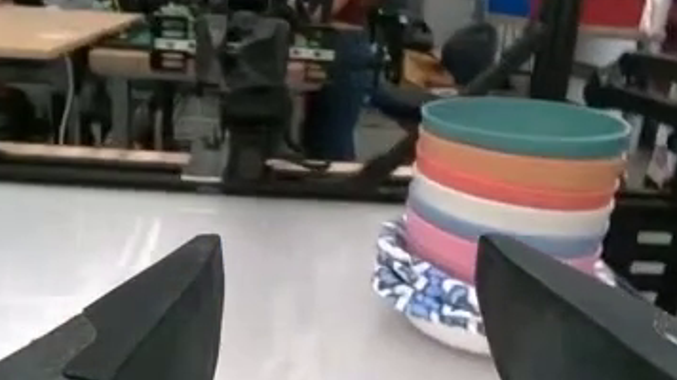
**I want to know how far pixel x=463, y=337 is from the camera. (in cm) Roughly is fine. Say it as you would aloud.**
Forty-eight centimetres.

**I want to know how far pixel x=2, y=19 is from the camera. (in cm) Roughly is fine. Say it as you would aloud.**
Two hundred sixty-five centimetres.

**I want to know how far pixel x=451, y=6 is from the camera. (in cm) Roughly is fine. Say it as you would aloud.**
Three hundred seventy centimetres.

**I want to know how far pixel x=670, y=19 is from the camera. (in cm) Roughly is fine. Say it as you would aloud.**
Four hundred two centimetres.

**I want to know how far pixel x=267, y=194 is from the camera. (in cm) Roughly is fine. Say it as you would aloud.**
Eighty-two centimetres.

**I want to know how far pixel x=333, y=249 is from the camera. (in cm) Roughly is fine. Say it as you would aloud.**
Sixty-eight centimetres.

